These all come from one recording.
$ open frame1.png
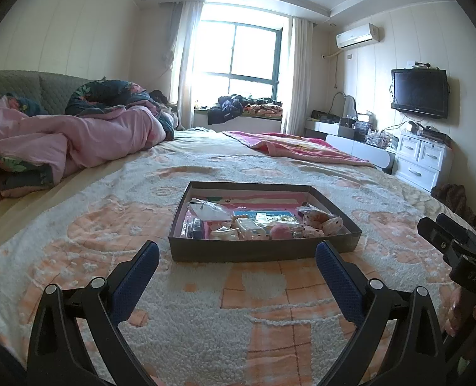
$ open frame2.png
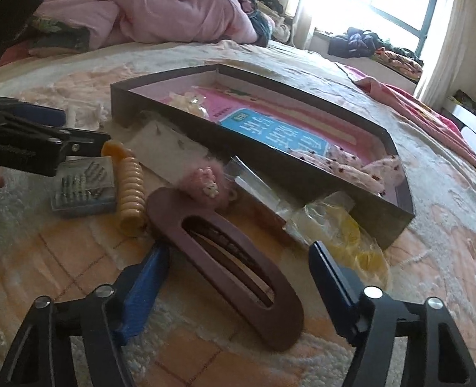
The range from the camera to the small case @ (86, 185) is 11.8 cm.
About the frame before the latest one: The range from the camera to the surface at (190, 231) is 25.9 cm.
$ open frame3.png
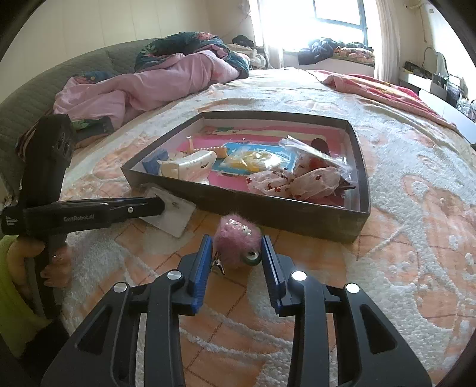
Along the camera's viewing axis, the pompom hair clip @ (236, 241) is 10.8 cm out.
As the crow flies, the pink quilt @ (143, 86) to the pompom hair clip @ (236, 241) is 78.1 cm.
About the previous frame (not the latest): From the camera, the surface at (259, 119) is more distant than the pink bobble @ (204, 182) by 14.3 cm.
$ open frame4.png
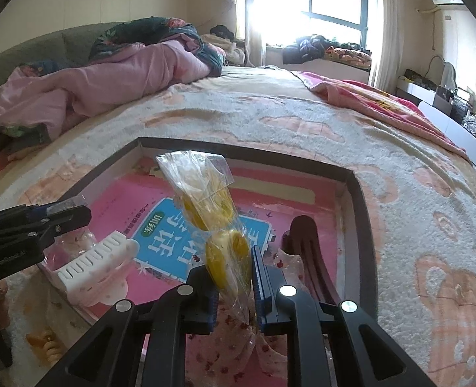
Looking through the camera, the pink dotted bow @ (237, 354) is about 7.6 cm away.
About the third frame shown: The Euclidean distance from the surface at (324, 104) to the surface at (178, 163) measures 45.9 cm.
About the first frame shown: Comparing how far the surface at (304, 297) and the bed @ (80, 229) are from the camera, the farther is the bed @ (80, 229).
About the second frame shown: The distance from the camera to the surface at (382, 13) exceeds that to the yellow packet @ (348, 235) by 186.0 cm.
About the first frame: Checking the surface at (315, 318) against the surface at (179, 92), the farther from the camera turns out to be the surface at (179, 92).
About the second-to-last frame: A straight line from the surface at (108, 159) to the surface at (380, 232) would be 52.2 cm long.
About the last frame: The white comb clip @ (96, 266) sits 10.6 cm from the camera.
